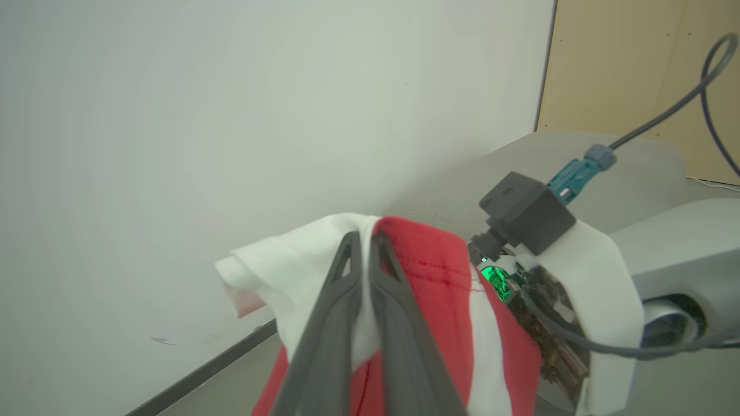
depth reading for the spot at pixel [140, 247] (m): 0.524
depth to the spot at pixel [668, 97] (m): 1.340
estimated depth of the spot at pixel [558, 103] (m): 1.651
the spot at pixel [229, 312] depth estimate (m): 0.688
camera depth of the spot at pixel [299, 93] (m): 0.670
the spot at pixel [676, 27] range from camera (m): 1.231
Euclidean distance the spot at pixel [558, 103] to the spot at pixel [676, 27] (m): 0.597
